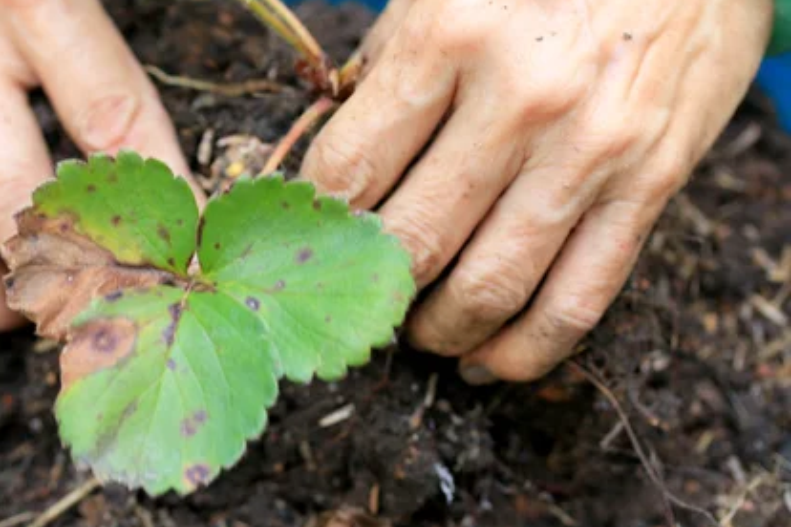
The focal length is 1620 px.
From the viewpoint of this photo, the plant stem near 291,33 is 36.3 cm away.
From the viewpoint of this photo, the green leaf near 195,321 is 32.3 cm away.
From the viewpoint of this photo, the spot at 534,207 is 34.5 cm away.
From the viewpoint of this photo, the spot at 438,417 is 38.2 cm away.
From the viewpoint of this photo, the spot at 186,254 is 33.7 cm away.
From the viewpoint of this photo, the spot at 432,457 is 37.2 cm away.
